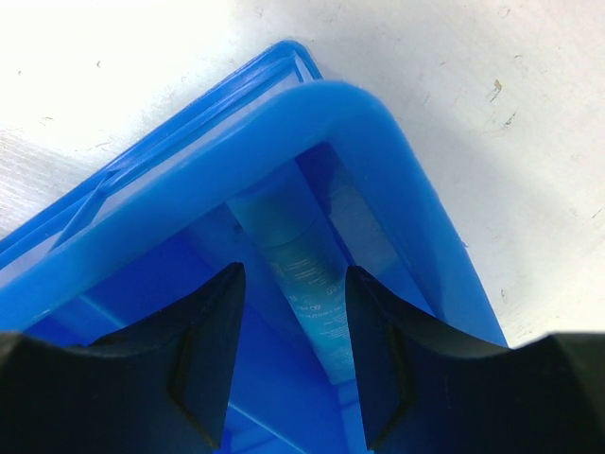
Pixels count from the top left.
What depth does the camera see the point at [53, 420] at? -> 0.040 meters
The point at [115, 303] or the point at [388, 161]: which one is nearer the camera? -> The point at [388, 161]
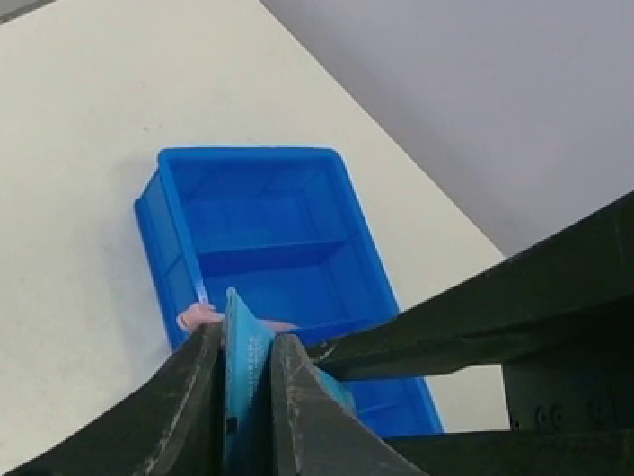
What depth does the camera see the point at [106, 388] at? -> 0.574 meters
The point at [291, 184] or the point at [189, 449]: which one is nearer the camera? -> The point at [189, 449]
